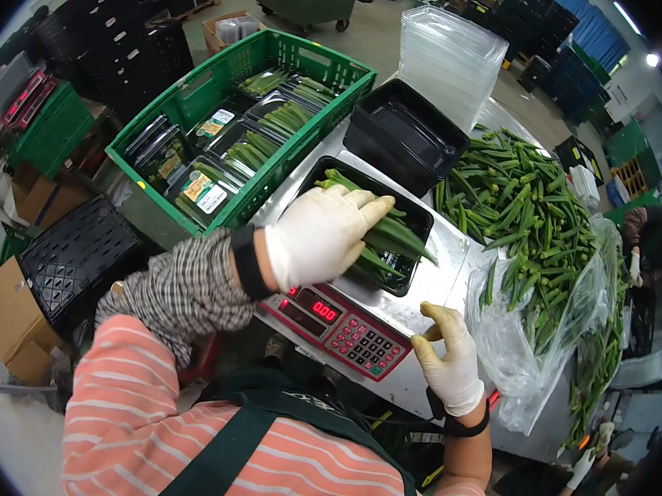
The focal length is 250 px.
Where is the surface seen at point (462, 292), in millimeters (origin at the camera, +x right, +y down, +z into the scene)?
(298, 101, 515)

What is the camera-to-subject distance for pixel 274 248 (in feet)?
0.66

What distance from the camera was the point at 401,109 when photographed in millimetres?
456

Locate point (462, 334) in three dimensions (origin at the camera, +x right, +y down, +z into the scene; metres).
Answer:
(0.145, 0.095, 0.241)

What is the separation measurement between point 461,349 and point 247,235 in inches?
9.59

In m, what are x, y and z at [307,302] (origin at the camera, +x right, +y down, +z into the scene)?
(-0.037, 0.088, 0.402)

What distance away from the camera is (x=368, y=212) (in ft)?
0.76

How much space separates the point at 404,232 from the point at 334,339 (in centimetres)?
23.7

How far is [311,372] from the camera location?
3.733ft

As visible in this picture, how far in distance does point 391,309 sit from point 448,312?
0.12 m

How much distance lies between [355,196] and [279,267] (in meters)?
0.10

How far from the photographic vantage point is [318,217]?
0.21 meters

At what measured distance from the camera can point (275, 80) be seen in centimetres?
61.9

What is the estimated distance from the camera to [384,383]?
440 mm

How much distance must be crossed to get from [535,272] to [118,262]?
148.0 centimetres

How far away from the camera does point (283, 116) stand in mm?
577

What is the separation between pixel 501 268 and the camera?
0.54 m

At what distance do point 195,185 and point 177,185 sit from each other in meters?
0.06
